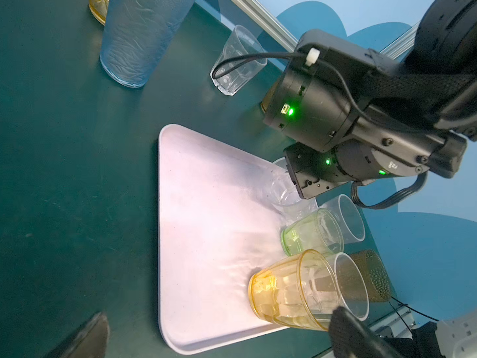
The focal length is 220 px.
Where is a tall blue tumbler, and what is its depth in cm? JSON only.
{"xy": [151, 2], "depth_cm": 21.1}
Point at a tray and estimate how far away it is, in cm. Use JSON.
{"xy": [219, 227], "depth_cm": 30.7}
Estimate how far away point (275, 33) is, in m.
0.62
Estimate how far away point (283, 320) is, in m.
0.26
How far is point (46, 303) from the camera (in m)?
0.17
